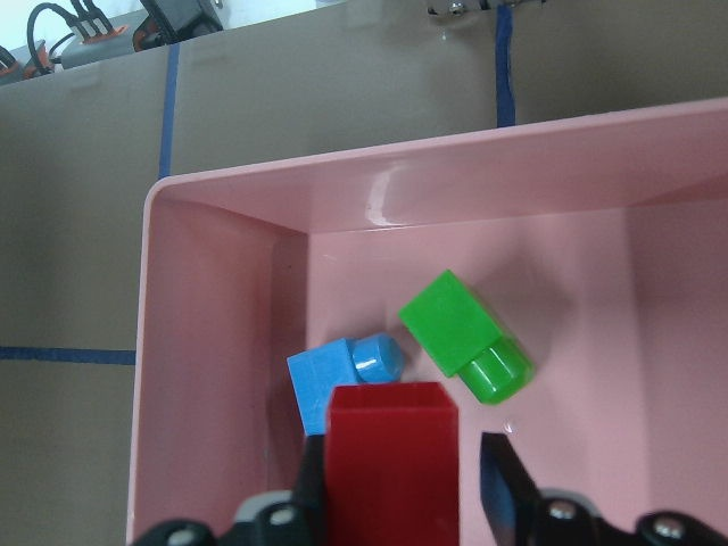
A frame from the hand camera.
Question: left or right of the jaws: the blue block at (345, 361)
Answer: Left

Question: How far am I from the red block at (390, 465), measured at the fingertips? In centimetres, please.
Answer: 3.8 centimetres

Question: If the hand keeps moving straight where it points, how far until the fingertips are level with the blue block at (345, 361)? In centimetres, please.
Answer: 12.2 centimetres

